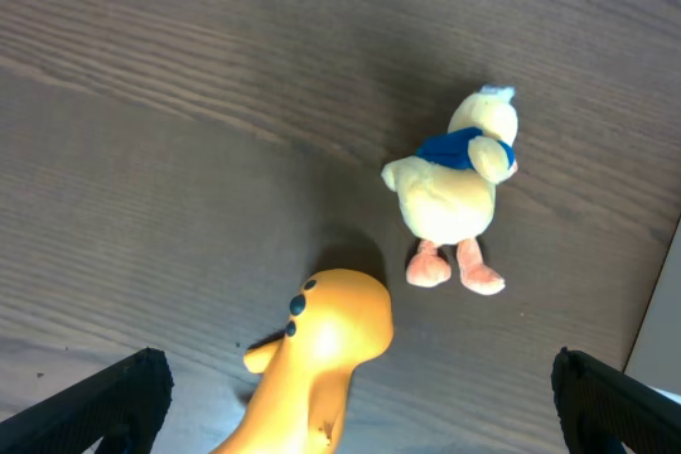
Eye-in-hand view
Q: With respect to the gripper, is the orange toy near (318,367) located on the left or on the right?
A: Left
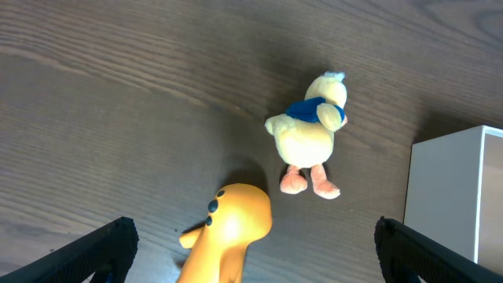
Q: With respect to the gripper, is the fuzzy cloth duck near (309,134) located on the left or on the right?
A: Right
